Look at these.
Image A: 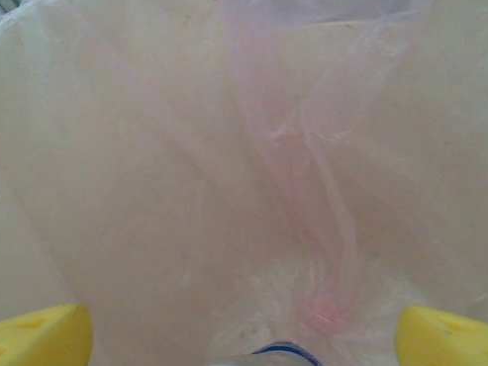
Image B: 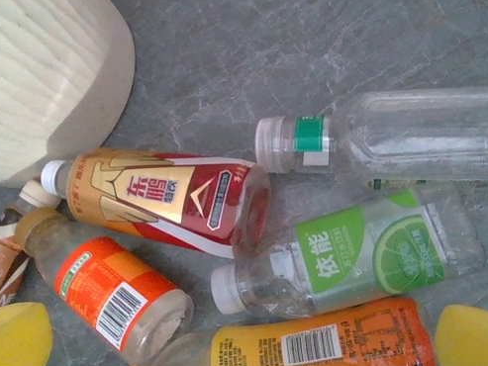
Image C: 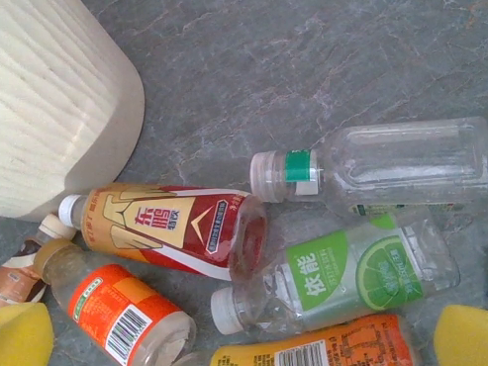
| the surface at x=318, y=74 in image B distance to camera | 12.5 inches |
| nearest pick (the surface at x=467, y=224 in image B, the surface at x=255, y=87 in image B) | The surface at x=467, y=224 in image B |
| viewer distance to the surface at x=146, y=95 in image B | 14.2 inches |
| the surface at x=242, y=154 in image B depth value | 12.5 inches |
